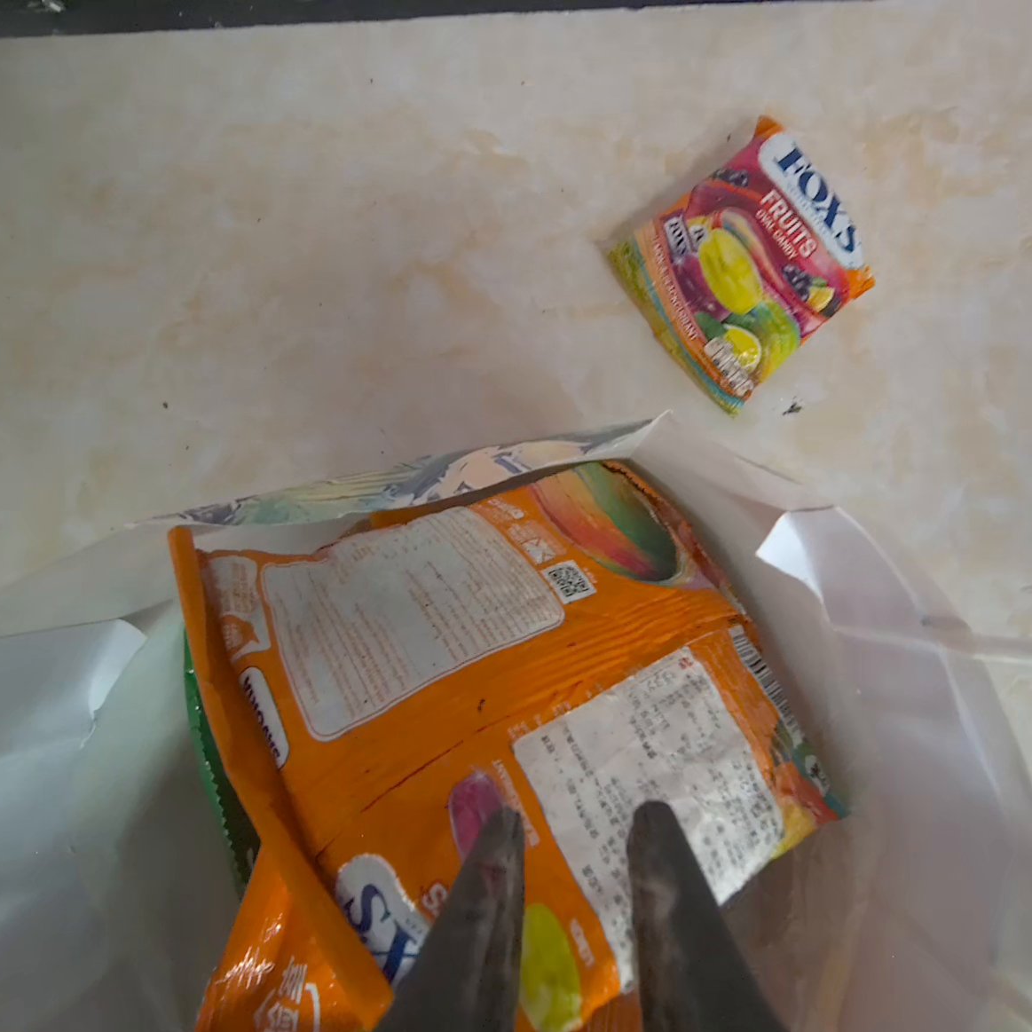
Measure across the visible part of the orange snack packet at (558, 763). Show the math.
Actual size ≈ 14.6 cm
Edge pixels: (229, 778), (812, 753)
Size in pixels = √((812 − 229)² + (778 − 753)²) = 584 px
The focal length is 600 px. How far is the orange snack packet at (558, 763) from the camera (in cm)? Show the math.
Depth = focal length × actual size / size in pixels = 600 × 14.6 / 584 = 15.0 cm
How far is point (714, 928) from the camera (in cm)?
6.8
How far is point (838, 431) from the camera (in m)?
0.40
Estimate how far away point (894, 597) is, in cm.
12.7
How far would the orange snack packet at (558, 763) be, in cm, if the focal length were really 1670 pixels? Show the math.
Depth = focal length × actual size / size in pixels = 1670 × 14.6 / 584 = 41.8 cm
